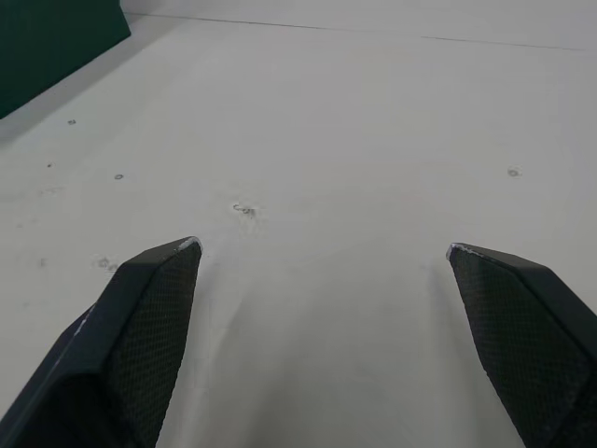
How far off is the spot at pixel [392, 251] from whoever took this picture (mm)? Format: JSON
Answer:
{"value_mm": 126}
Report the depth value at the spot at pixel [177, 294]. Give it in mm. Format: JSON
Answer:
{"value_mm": 86}
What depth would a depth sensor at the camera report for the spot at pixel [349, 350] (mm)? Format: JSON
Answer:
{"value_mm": 105}
